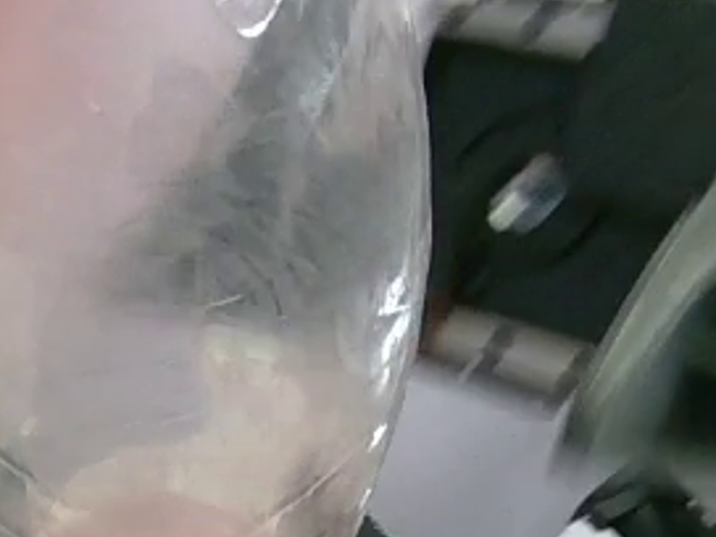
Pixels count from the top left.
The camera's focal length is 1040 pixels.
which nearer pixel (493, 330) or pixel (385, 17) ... pixel (385, 17)
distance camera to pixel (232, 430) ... 89mm
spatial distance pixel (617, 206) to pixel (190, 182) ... 181mm
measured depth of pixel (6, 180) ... 80mm
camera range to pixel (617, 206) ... 245mm
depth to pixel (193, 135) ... 79mm
